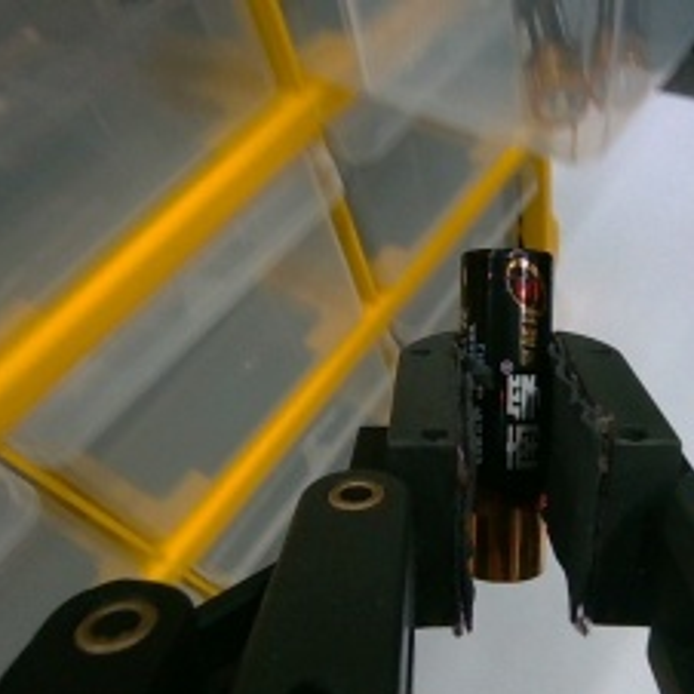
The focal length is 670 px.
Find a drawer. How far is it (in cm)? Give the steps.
Location: (152, 416)
Endpoints: (86, 491), (327, 221)
Size in pixels = √((327 − 86)² + (491 − 221)²) = 362 px
Real size ≈ 11.0 cm
Depth = focal length × real size ÷ size in pixels = 670 × 11.0 ÷ 362 = 20.4 cm
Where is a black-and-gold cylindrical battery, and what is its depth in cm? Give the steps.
Location: (502, 271)
Endpoints: (506, 250), (506, 578)
Size in pixels = 578 − 250 = 328 px
Real size ≈ 4.5 cm
Depth = focal length × real size ÷ size in pixels = 670 × 4.5 ÷ 328 = 9.2 cm
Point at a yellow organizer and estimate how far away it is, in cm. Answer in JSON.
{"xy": [78, 213], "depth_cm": 15.4}
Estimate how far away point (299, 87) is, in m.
0.189
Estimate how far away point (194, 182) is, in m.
0.176
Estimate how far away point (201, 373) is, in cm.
20.4
